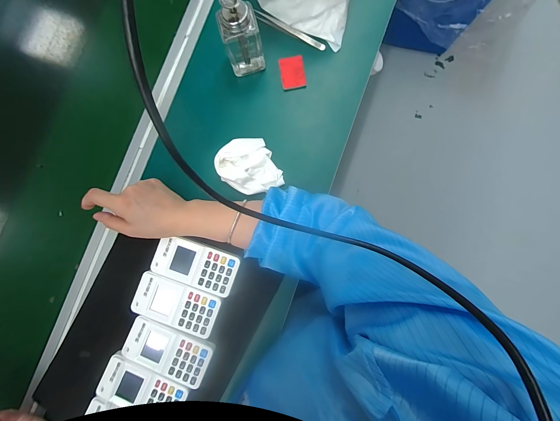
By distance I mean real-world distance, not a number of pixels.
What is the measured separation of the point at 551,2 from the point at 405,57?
690 millimetres

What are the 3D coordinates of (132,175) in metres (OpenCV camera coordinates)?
(-0.245, -0.059, 0.428)

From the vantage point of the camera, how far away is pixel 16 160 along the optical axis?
58.8 centimetres

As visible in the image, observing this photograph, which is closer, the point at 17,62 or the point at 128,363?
the point at 128,363

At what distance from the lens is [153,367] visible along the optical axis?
13.69 inches

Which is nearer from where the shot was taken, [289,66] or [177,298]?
[177,298]

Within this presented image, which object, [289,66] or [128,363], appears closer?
[128,363]

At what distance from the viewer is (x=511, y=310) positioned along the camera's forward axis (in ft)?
3.665

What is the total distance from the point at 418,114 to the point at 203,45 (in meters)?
1.067

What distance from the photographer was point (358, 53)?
1.388ft

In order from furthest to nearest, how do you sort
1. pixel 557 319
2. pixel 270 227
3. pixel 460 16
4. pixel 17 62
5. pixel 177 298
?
1. pixel 557 319
2. pixel 460 16
3. pixel 17 62
4. pixel 177 298
5. pixel 270 227

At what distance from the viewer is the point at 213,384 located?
346 mm

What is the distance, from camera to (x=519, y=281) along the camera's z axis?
3.656ft

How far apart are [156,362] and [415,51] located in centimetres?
149.2

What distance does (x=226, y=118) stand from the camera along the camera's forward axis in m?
0.424

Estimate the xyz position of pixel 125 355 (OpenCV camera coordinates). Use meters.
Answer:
(-0.210, 0.197, 0.349)

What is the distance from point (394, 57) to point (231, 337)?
1.350m

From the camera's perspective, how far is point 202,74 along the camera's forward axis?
43.6cm

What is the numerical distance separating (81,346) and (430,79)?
149.6 centimetres

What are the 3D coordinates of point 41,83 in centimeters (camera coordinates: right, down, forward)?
(-55.8, -29.6, 60.3)

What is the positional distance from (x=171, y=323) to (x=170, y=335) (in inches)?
0.63

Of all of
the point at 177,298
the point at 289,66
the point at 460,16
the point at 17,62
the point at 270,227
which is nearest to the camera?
the point at 270,227

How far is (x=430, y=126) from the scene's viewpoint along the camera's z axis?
1194 mm
